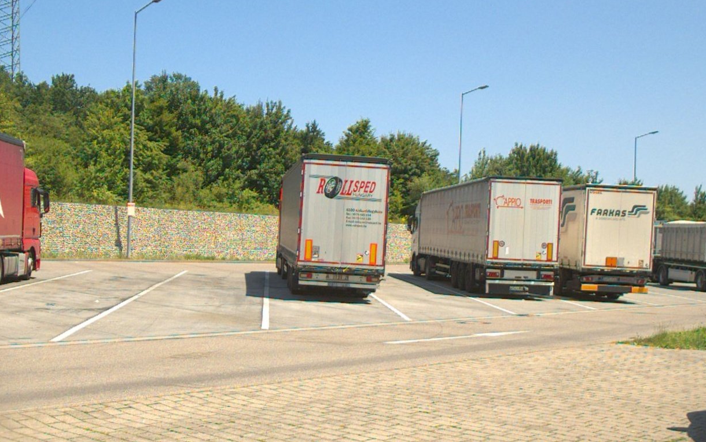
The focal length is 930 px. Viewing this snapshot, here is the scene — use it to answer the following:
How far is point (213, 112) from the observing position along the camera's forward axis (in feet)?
189

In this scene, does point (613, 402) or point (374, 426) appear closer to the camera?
point (374, 426)

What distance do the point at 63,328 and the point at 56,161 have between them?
32.6 m

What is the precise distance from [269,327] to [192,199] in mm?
36762

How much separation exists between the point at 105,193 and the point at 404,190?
91.4 ft

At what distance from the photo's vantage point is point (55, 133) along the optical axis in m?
51.1

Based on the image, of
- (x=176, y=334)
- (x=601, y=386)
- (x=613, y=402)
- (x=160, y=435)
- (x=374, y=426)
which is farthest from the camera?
(x=176, y=334)

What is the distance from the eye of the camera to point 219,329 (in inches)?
725

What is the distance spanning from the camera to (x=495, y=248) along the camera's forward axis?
32.5m

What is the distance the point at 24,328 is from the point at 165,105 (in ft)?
130

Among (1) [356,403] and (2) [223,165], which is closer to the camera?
(1) [356,403]

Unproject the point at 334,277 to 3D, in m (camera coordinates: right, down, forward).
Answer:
(-0.53, 1.56, 26.96)

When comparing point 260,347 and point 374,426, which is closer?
point 374,426

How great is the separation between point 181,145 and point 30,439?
163 feet

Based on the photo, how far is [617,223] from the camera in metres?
33.9

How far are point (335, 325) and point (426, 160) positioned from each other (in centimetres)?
5254

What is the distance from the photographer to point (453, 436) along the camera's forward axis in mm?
7482

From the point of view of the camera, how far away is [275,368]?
12.0 metres

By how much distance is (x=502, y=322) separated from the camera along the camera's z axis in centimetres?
2222

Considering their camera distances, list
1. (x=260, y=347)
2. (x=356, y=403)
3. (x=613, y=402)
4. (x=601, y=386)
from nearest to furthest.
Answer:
(x=356, y=403) < (x=613, y=402) < (x=601, y=386) < (x=260, y=347)

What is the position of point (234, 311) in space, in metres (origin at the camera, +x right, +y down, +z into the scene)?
(-2.83, 2.06, 22.10)

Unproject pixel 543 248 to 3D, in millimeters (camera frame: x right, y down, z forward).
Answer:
(6517, 906, 32656)

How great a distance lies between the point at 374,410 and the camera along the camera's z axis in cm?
839
